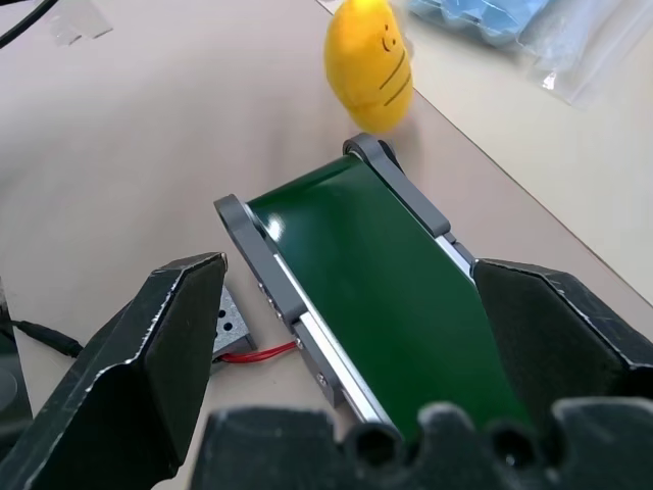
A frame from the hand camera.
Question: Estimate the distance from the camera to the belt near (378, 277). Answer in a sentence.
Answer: The belt near (378, 277) lies at roughly 9 inches from the camera.

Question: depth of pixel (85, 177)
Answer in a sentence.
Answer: Pixel (85, 177) lies at roughly 14 inches from the camera.

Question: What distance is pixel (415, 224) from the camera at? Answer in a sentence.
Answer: In camera coordinates, pixel (415, 224) has a depth of 9 inches.

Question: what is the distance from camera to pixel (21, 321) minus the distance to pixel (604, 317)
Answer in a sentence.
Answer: Pixel (21, 321) sits deeper in the scene than pixel (604, 317), by 8 inches.

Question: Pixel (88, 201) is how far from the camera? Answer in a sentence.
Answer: The depth of pixel (88, 201) is 13 inches.

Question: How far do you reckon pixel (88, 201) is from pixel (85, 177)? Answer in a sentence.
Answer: Pixel (88, 201) and pixel (85, 177) sit about 1 inch from each other.

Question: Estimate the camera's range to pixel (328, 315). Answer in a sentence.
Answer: The distance from the camera to pixel (328, 315) comes out to 8 inches.

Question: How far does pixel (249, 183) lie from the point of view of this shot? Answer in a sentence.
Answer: Measured from the camera, pixel (249, 183) is 13 inches away.

